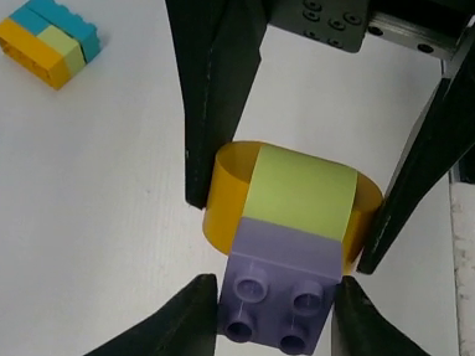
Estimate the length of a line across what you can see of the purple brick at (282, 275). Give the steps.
Actual size ~ 3.4 cm
Edges: (265, 343), (294, 229)
Apparent size = sqrt((294 - 265)**2 + (343 - 229)**2) = 118 px
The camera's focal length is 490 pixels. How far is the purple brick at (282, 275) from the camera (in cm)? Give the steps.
Depth = focal length * actual size / apparent size = 490 * 3.4 / 118 = 14.1 cm
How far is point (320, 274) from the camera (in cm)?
12.9
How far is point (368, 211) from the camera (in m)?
0.161
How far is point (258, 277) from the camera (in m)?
0.128
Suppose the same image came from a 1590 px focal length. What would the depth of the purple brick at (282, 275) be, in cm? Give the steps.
Depth = focal length * actual size / apparent size = 1590 * 3.4 / 118 = 45.8 cm
